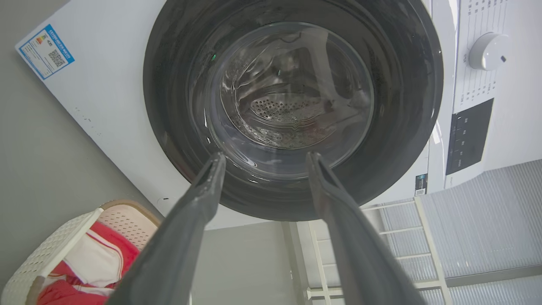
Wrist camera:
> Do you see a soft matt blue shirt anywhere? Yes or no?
no
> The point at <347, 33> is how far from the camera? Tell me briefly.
30.8 centimetres from the camera.
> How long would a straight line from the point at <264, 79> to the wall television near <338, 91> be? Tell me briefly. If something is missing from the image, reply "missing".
missing
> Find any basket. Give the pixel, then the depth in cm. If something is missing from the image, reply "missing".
<50, 250>, 31.5 centimetres
